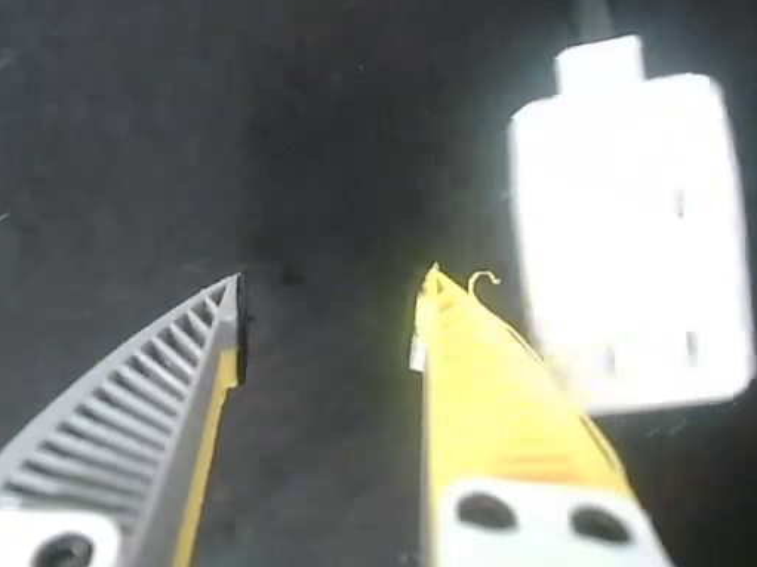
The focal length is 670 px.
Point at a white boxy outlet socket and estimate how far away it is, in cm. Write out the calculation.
Pixel: (628, 190)
Endpoints: (609, 42), (650, 407)
Span in the image = √((650 - 609)² + (407 - 42)²) = 367 px
Real span ≈ 5.2 cm
Depth = focal length × real span / span in the image = 670 × 5.2 / 367 = 9.5 cm
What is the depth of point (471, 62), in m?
0.117
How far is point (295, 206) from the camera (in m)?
0.127
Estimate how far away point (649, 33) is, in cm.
11.3
